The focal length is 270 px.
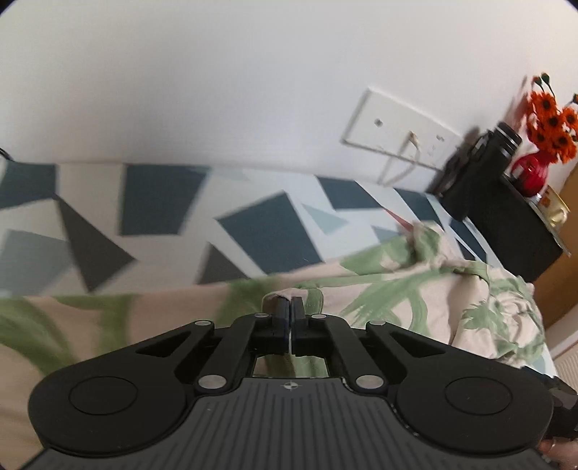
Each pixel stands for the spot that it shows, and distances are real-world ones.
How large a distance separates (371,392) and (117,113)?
1.108 ft

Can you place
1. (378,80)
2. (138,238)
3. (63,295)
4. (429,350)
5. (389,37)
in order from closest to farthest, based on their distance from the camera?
1. (429,350)
2. (63,295)
3. (138,238)
4. (389,37)
5. (378,80)

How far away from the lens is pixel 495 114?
0.434 metres

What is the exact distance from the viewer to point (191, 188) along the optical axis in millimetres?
282

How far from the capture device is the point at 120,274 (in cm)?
18.5

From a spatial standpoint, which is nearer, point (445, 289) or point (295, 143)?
point (445, 289)

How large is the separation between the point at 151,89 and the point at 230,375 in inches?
11.81

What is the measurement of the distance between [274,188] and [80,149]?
25.8 centimetres

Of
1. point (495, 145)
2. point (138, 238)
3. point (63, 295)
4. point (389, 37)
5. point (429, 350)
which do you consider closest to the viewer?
point (429, 350)

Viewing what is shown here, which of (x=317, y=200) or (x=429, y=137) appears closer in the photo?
(x=317, y=200)

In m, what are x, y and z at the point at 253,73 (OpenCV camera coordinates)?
(-0.042, -0.188, 0.265)

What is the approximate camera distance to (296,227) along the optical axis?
0.301m

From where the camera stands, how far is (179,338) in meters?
0.081

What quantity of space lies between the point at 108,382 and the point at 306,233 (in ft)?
0.862

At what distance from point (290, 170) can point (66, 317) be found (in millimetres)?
333

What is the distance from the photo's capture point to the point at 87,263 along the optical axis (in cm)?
17.7

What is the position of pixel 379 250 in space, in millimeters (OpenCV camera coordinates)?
(112, 14, 324)

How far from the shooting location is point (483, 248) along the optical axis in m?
0.493

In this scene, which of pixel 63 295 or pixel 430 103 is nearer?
pixel 63 295

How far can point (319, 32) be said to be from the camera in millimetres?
244

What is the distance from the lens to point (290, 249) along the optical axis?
0.906 feet

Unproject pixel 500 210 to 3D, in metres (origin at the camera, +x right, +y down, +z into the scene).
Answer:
(0.500, -0.069, 0.496)

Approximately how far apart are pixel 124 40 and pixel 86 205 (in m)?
0.180
